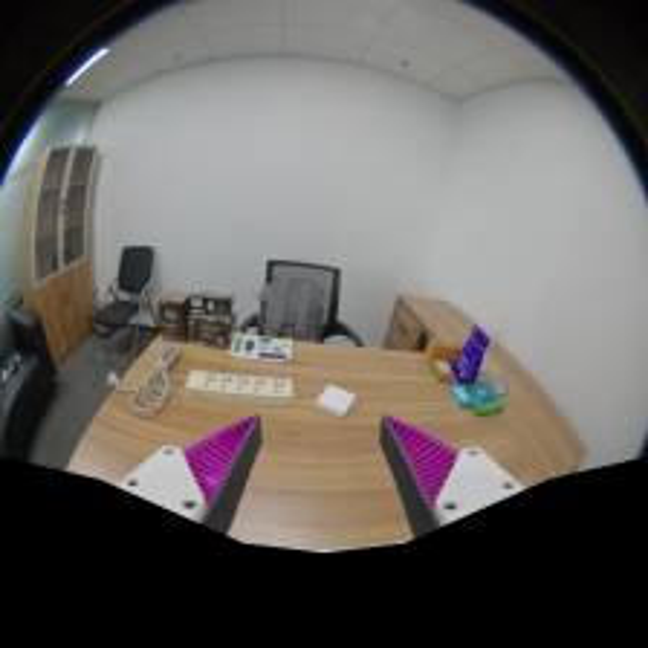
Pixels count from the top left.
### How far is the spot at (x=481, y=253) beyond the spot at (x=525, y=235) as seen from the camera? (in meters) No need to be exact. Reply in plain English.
The gap is 0.4 m.

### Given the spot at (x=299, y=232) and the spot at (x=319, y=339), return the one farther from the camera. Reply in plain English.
The spot at (x=299, y=232) is further.

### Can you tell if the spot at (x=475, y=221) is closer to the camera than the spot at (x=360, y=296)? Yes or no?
yes

